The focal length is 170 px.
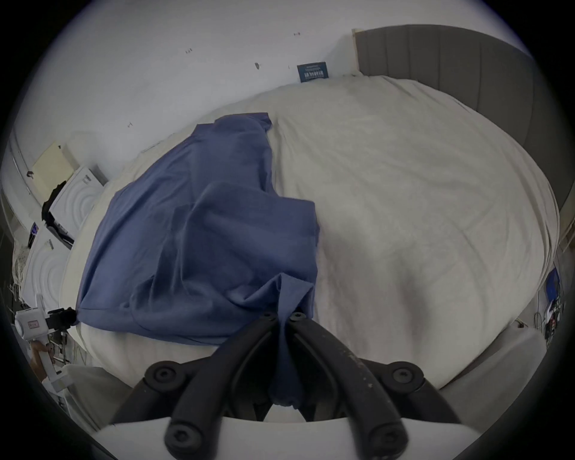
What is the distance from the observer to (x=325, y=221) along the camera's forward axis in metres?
0.15

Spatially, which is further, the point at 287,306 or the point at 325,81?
the point at 325,81

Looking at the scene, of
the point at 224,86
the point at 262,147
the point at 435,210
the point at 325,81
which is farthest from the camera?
the point at 224,86

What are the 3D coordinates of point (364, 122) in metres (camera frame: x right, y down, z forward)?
(0.134, -0.190, 0.240)

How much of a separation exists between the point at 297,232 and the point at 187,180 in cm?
22.6

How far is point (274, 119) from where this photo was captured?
12.90 inches

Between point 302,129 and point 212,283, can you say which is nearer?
point 212,283

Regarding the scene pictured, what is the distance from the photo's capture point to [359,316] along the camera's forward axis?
0.10 metres

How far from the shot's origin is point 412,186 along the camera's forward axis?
0.15m

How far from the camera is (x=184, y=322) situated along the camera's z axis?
0.11 meters

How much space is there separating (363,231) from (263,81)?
1.10 metres

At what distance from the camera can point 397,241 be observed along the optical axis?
0.12 metres

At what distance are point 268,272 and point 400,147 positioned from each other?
236mm

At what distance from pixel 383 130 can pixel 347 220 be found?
0.639 ft

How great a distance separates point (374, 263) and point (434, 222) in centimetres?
7.8

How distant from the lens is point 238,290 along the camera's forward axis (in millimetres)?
124

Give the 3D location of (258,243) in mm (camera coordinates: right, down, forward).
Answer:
(-23, 11, 134)

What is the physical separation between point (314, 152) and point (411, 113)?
25.3 cm

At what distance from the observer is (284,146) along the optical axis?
0.792 ft

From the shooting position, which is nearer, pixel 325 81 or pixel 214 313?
pixel 214 313

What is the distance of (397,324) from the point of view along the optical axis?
9.3cm

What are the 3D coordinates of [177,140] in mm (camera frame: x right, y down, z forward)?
(-451, -369, 535)

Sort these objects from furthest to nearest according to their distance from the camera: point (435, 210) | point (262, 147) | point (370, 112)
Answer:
point (370, 112), point (262, 147), point (435, 210)
